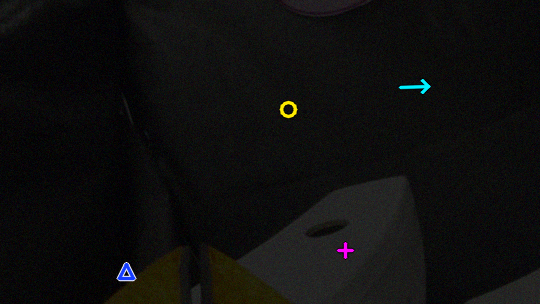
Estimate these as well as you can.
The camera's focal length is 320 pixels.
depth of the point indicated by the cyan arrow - 52 cm
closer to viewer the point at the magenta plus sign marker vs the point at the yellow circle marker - The point at the magenta plus sign marker
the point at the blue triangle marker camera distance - 43 cm
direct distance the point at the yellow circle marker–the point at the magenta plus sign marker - 39 cm
